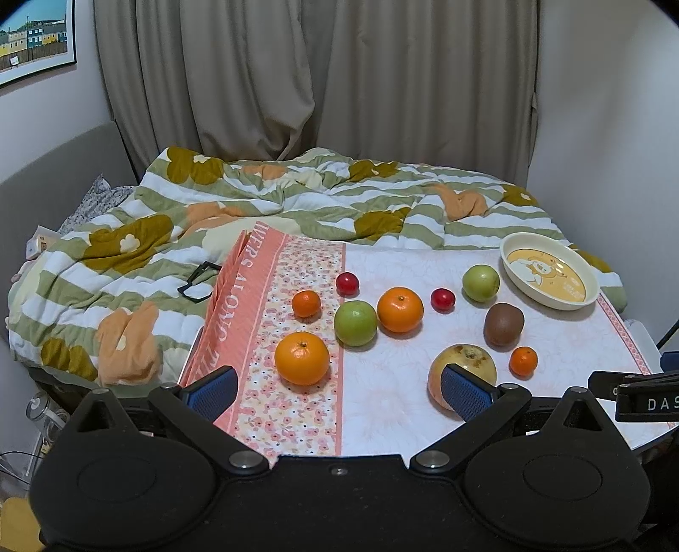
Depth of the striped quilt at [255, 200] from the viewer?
40.4 inches

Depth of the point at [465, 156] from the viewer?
57.9 inches

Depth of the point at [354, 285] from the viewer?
17.2 inches

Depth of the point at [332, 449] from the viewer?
11.1 inches

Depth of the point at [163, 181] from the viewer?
39.7 inches

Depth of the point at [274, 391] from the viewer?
13.1 inches

